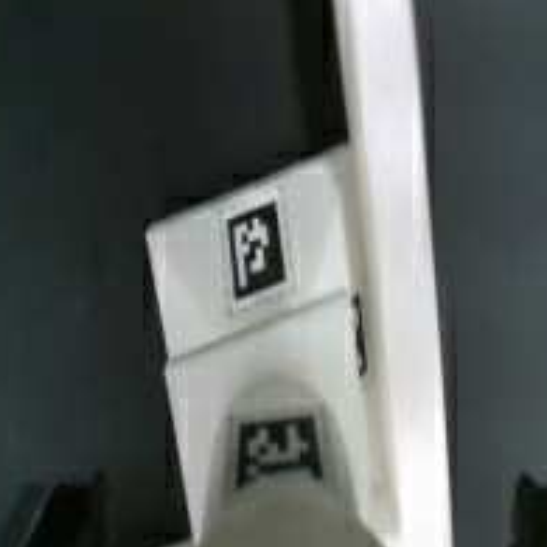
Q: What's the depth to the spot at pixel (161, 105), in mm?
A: The depth is 180 mm.
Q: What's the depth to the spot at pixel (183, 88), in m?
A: Roughly 0.179 m.
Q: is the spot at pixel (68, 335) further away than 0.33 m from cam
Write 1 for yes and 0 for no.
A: 0
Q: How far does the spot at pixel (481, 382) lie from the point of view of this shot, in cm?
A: It's roughly 20.1 cm from the lens.
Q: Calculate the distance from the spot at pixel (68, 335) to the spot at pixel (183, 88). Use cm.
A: roughly 7.8 cm
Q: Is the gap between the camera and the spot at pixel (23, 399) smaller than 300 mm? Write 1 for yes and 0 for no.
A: 1
